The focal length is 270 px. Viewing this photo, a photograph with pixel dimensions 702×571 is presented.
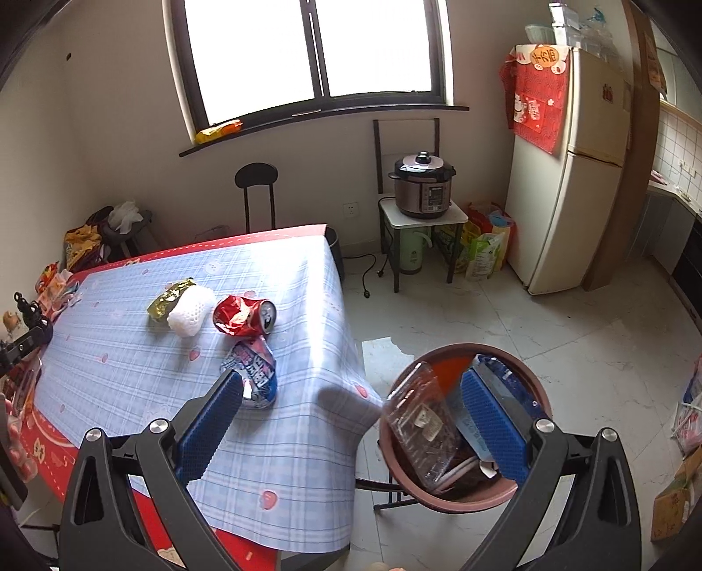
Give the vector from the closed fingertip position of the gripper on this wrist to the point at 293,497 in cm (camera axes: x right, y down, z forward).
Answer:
(-5.9, 17.8, 8.8)

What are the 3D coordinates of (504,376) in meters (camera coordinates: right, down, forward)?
(0.229, 0.125, 0.336)

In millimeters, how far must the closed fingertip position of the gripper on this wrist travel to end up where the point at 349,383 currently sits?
229

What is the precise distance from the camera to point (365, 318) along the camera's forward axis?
54.10 inches

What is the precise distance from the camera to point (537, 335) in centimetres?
113.2

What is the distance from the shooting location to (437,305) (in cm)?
137.1

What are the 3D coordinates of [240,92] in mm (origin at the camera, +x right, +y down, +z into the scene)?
(-588, -1071, 1070)

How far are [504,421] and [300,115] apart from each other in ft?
4.617

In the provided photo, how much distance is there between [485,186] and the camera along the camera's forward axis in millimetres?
1453

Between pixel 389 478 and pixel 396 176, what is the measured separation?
3.978 ft

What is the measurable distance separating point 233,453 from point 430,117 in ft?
5.107

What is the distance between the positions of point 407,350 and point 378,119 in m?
1.160

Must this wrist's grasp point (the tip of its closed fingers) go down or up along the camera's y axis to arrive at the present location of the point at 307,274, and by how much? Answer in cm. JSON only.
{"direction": "up", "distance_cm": 7.0}

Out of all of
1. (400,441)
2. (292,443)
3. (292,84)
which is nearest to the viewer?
(292,443)

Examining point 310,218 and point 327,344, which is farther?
point 310,218

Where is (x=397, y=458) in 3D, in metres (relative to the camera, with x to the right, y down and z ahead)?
(0.067, 0.231, 0.318)

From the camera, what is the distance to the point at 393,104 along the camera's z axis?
1.120 meters

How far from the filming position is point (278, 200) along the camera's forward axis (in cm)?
142.2

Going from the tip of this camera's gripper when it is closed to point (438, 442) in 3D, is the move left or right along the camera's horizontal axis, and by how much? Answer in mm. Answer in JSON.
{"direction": "right", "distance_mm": 136}

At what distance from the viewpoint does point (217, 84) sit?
0.998 m

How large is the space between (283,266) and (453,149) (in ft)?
4.224

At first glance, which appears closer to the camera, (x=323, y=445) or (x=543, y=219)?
(x=323, y=445)

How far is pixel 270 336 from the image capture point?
0.421 meters

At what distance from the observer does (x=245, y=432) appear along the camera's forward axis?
0.987ft

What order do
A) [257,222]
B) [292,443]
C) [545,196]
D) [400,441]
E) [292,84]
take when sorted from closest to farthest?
1. [292,443]
2. [400,441]
3. [545,196]
4. [292,84]
5. [257,222]

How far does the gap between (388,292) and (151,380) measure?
4.127ft

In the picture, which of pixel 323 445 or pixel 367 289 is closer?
pixel 323 445
